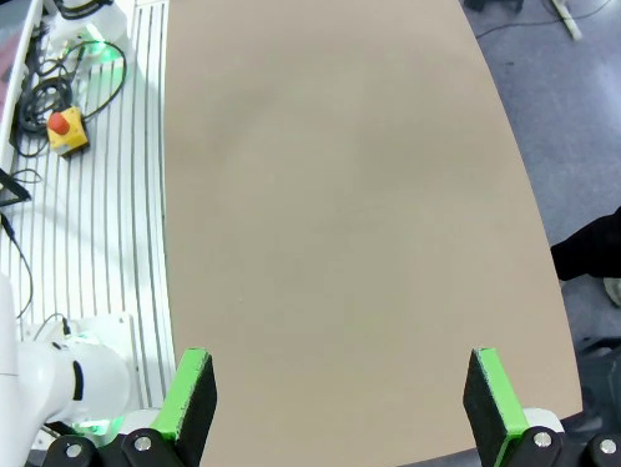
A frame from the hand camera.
Question: the surface at (266, 161) vs the surface at (548, 186), which is further away
Use a full sentence.
Answer: Between the surface at (548, 186) and the surface at (266, 161), the one that lies farther from the camera is the surface at (548, 186).

Question: Quick one: depth of the surface at (28, 319)? Use a full sentence.
Answer: The range from the camera to the surface at (28, 319) is 762mm.

Question: Which is at a greater distance from the camera, the surface at (327, 269) or the surface at (353, 24)? Use a full sentence.
Answer: In terms of distance to the camera, between the surface at (327, 269) and the surface at (353, 24) the larger belongs to the surface at (353, 24).

Question: Which one is less deep in the scene, the surface at (240, 381) or the surface at (147, 324)? Use a full sentence.
Answer: Checking the surface at (240, 381) against the surface at (147, 324), the one with less depth is the surface at (240, 381).

